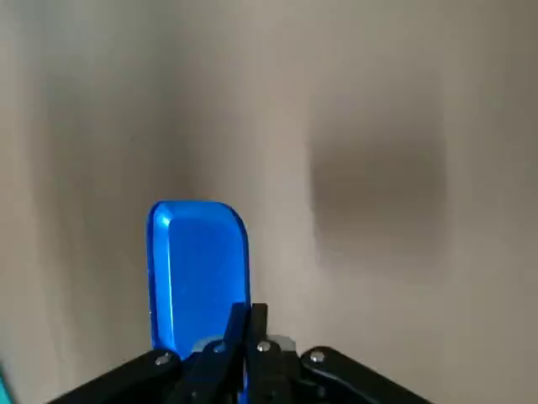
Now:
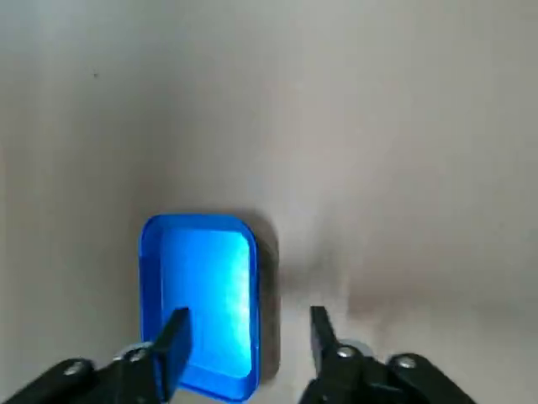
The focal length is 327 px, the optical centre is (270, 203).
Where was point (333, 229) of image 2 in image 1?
[301, 212]
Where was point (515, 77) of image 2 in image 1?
[381, 112]
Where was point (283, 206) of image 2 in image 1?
[270, 203]
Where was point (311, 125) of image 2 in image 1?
[278, 151]
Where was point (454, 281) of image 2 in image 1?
[370, 231]
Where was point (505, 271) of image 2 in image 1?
[395, 221]
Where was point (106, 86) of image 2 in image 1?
[144, 140]
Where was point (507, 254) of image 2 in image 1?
[394, 211]
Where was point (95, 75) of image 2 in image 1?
[135, 133]
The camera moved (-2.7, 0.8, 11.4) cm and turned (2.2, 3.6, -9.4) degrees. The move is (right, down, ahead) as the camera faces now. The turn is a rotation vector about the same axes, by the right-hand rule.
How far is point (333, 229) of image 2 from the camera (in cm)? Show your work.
In image 1: (301, 212)
Lens distortion: small
Corrected for the turn = (301, 212) rotated by (-2.2, -3.6, 9.4) degrees = (278, 228)
Parallax in x = 278 − 333 = -55 px
Pixels from centre = 278 − 270 = 8 px
Depth = (focal length × move right − pixels from centre × move ahead) ÷ parallax = (327 × (-2.7) − 8 × 11.4) ÷ (-55) = (-882.9 − 91.2) ÷ (-55) = -974.1 ÷ (-55) = 17.7 cm
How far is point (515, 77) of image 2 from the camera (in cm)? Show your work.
In image 1: (381, 112)
Lens distortion: small
Corrected for the turn = (381, 112) rotated by (-2.2, -3.6, 9.4) degrees = (370, 144)
Parallax in x = 370 − 515 = -145 px
Pixels from centre = 370 − 270 = 100 px
Depth = (focal length × move right − pixels from centre × move ahead) ÷ parallax = (327 × (-2.7) − 100 × 11.4) ÷ (-145) = (-882.9 − 1140) ÷ (-145) = -2022.9 ÷ (-145) = 14.0 cm
